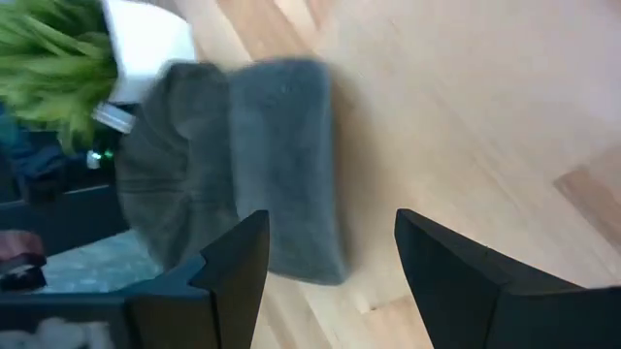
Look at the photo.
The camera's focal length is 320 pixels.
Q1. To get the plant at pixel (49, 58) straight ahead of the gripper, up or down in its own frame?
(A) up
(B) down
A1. A

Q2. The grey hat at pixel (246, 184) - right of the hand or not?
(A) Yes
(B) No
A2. B

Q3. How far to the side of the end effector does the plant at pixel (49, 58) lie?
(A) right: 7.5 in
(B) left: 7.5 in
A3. B

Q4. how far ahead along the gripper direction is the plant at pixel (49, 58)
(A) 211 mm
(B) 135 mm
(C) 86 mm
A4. B

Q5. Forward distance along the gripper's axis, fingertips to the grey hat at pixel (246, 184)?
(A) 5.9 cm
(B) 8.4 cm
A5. B

